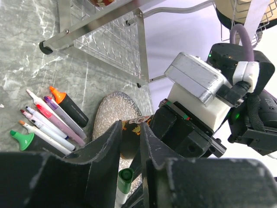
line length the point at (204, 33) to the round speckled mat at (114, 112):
20.8 inches
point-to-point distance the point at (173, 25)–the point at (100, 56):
18.1 inches
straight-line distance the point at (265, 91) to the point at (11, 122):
14.4 inches
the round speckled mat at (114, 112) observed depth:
17.6 inches
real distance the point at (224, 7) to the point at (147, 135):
18.5 inches
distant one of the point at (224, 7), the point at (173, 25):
the point at (173, 25)
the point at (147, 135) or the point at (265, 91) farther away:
the point at (265, 91)
